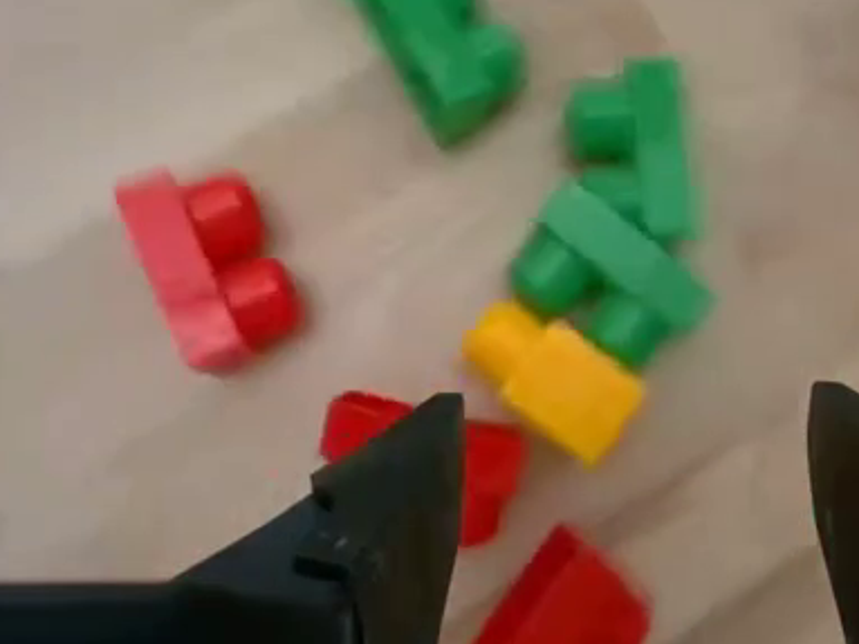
Which thirds line would the yellow block at column 568, row 389 have to cross the centre of the frame to reach: right or left?
(A) left
(B) right

A

Measuring horizontal pixel position from the image's left edge, is the yellow block at column 568, row 389 farther from that edge than the red block at column 225, row 290?
(A) yes
(B) no

A

In image pixel coordinates, with x growing rightward, does the red block at column 225, row 290 have a larger x value than the green block at column 458, row 54?
(A) yes
(B) no

B

